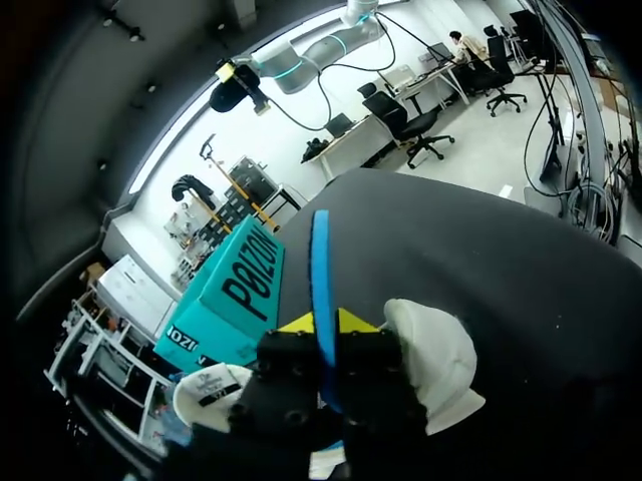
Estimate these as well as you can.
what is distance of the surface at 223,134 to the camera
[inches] 100.9 inches
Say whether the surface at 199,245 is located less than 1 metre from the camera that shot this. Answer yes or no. No
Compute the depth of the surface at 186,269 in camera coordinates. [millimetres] 2900 millimetres
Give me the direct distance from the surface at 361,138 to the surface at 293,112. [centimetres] 113.0 centimetres
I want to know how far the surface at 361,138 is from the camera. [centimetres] 304.5 centimetres
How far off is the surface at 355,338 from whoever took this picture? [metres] 0.080 metres
